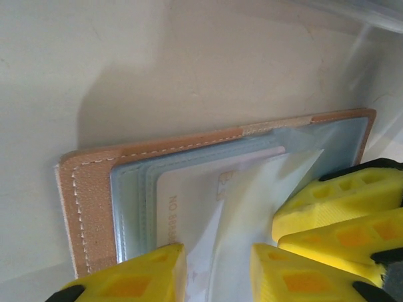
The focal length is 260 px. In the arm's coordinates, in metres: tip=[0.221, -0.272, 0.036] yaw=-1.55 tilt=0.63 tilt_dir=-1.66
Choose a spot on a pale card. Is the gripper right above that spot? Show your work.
Pale card: at (190, 203)
Spot straight below the gripper: (202, 239)
Gap right in the image ~ -0.005 m
Gap up in the image ~ 0.019 m
Image right, in the arm's axes = (cos(yaw), sin(yaw)) = (cos(-1.55), sin(-1.55)) = (0.021, -1.000)
Image up, in the arm's axes = (-sin(yaw), cos(yaw)) = (1.000, 0.021)
Move = gap right * image right + gap up * image up = -0.005 * (0.021, -1.000) + 0.019 * (1.000, 0.021) = (0.019, 0.005) m
New position = tip + move = (0.221, -0.272) + (0.019, 0.005) = (0.240, -0.267) m
Distance to move = sqrt(0.019**2 + 0.005**2) = 0.01965 m
Lined up (within 0.02 m)? 0.01965 < 0.02, so yes
